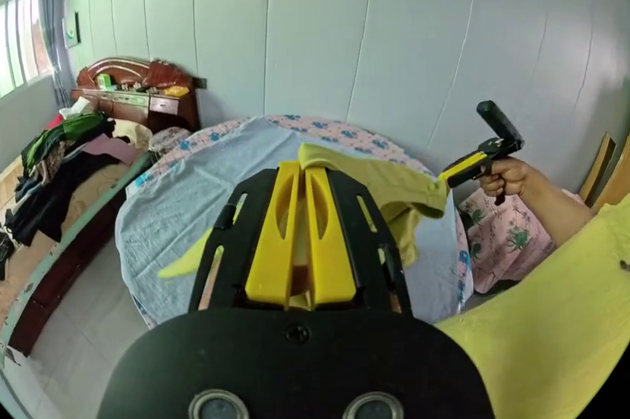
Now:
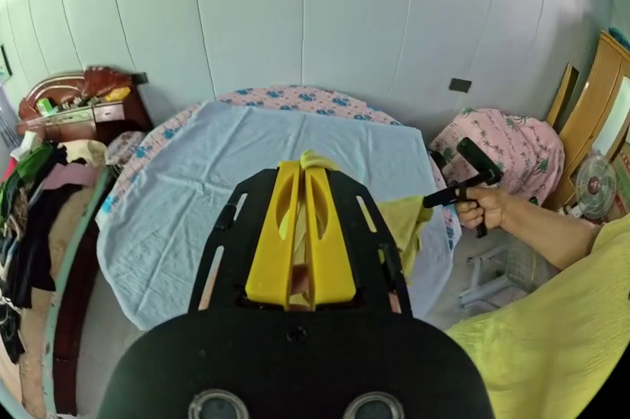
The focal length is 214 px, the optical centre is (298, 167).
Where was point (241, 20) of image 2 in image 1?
[302, 51]
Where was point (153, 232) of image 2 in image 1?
[176, 214]
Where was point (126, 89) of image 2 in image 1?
[185, 89]
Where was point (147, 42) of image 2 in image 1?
[214, 51]
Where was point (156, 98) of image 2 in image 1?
[210, 104]
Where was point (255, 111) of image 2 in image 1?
[298, 135]
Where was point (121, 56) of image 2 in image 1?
[187, 58]
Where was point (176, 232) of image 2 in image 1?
[197, 221]
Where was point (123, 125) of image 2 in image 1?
[173, 120]
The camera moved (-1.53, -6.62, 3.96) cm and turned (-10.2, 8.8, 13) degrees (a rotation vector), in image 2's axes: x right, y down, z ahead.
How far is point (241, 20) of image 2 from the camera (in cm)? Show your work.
In image 1: (302, 51)
Lens distortion: too large to triangulate
Depth ~ 110.5 cm
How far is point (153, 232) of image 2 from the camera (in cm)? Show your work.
In image 1: (176, 214)
Lens distortion: too large to triangulate
Depth ~ 65.6 cm
